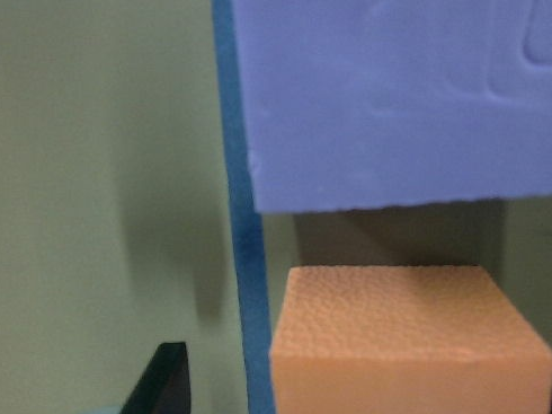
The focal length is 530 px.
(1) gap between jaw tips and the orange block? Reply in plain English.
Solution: I'd put it at 0.052 meters.
